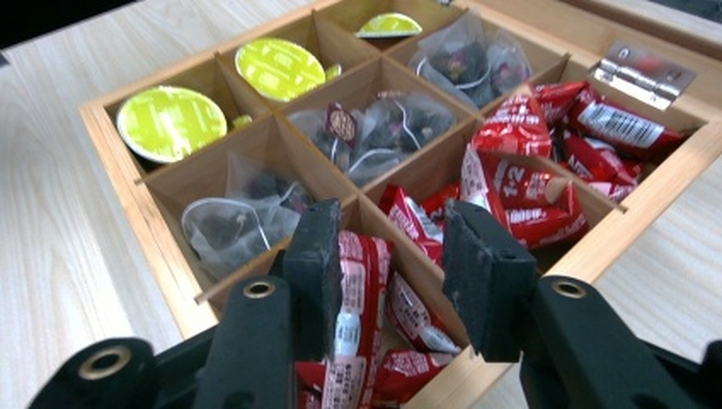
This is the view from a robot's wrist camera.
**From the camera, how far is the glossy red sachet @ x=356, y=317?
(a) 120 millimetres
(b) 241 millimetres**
a

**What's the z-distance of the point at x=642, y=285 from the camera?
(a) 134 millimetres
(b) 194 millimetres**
b

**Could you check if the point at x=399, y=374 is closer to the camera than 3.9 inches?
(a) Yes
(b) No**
b

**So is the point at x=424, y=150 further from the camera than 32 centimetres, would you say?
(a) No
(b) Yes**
a

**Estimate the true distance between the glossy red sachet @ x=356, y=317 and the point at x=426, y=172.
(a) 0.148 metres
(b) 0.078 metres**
b

